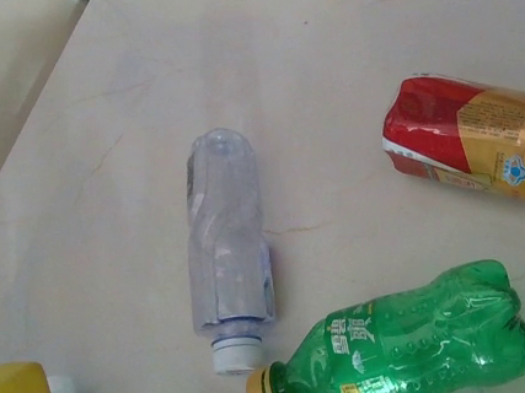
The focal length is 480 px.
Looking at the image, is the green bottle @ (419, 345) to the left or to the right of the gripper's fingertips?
right
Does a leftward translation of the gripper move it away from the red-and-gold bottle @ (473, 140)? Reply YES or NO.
YES.
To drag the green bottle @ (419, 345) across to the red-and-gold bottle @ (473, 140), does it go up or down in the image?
up
